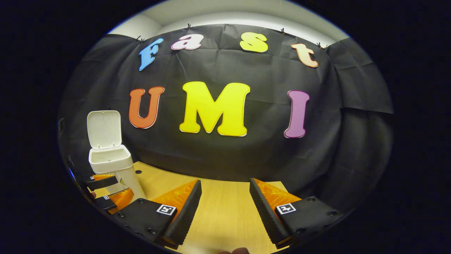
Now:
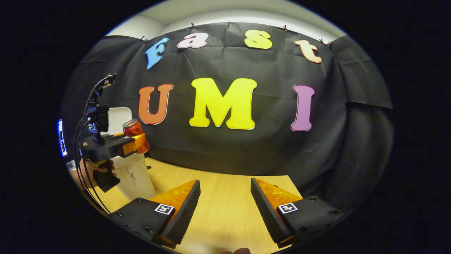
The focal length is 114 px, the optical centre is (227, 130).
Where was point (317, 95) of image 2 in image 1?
[312, 101]
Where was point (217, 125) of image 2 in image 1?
[208, 131]
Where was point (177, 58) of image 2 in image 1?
[170, 60]
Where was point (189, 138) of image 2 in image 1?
[178, 144]
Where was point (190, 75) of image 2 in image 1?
[182, 78]
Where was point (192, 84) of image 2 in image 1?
[183, 87]
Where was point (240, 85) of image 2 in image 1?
[232, 90]
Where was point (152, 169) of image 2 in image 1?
[142, 174]
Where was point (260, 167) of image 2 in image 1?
[251, 174]
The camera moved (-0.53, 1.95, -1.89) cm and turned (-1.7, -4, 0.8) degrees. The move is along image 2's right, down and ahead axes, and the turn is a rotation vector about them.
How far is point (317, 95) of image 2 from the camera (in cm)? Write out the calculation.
Match in image 1: (312, 101)
Lens distortion: too large to triangulate
Depth by eye ≈ 52.5 cm
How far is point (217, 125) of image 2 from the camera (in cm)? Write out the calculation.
Match in image 1: (208, 131)
Lens distortion: small
Without the rotation = (208, 131) rotated by (1.7, 4, -0.8) degrees = (216, 128)
Disparity in y = 128 - 125 = 3 px, too small to triangulate
Depth by eye ≈ 61.9 cm
